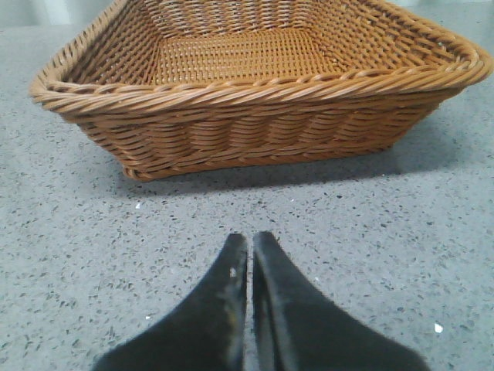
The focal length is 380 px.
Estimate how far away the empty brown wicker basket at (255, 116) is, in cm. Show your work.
Physical size ≈ 21.4 cm
Edge pixels: (30, 90), (463, 90)
Apparent size = 463 - 30 = 433 px
Distance from the camera = focal length · physical size / apparent size = 380 · 21.4 / 433 = 18.8 cm
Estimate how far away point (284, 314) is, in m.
0.069
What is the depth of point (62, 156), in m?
0.263
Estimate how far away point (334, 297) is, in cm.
16.0
